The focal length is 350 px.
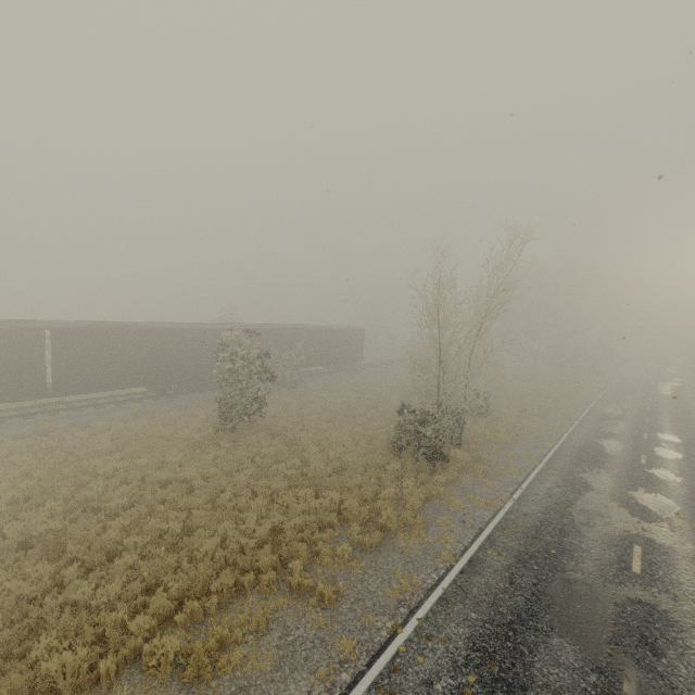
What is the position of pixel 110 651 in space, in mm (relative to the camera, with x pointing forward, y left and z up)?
(6566, 4484, -5735)

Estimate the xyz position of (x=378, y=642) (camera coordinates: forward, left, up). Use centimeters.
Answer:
(724, -64, -614)

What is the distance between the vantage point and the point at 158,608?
302 inches

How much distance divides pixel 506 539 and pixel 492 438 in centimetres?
945

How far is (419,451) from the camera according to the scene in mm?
15523

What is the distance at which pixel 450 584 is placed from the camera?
873cm

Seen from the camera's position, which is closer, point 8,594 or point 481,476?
point 8,594

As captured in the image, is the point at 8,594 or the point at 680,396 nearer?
the point at 8,594

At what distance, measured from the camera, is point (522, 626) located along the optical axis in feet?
24.8

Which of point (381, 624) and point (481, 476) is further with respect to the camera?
point (481, 476)

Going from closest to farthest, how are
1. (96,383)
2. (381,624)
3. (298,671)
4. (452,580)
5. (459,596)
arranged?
(298,671) < (381,624) < (459,596) < (452,580) < (96,383)

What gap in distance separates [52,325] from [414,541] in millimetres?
20230

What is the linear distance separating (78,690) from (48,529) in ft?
17.5

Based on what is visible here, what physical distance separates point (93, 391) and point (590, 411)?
34475 millimetres

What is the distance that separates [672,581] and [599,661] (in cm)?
425

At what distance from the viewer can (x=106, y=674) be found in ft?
20.5

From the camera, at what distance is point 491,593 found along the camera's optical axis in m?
8.46

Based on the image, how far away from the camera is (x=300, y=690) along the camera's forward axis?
20.6ft

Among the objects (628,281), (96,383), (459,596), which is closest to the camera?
(459,596)

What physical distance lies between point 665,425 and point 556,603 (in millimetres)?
23491

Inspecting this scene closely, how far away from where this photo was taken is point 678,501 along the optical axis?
13453mm

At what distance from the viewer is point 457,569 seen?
9289mm
